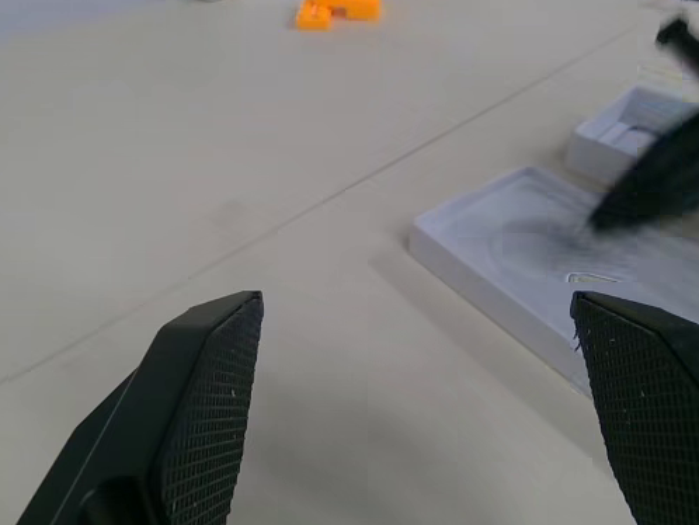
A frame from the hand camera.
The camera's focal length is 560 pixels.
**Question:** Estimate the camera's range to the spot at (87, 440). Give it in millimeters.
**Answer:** around 63 millimeters

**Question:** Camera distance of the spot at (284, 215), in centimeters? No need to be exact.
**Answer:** around 29 centimeters

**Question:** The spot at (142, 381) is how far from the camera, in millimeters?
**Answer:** around 69 millimeters

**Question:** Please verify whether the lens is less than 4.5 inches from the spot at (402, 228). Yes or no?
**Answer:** no

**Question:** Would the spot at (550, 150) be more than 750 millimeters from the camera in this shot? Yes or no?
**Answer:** no

